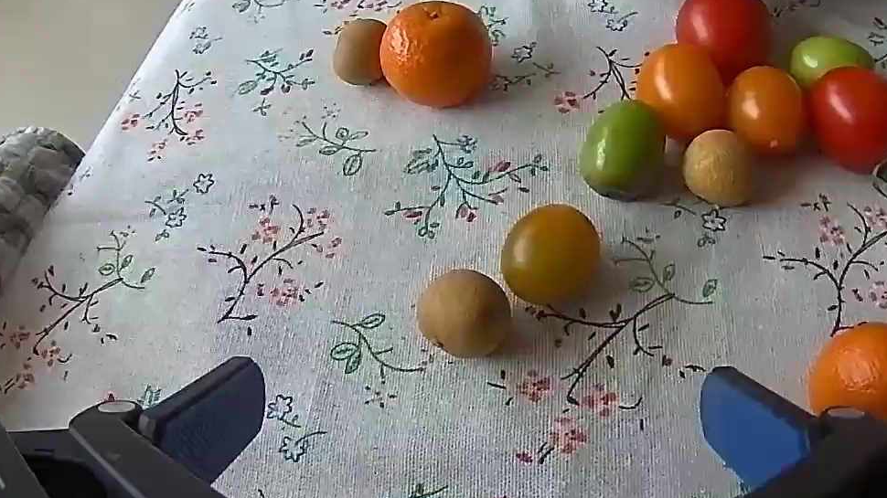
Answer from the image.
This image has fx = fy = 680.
From the image, the width of the small tan round fruit at pixel (464, 313) is estimated at 2.6 cm.
In terms of distance to the camera, between the small tan round fruit at pixel (464, 313) and the floral cloth at pixel (272, 210) the larger belongs to the floral cloth.
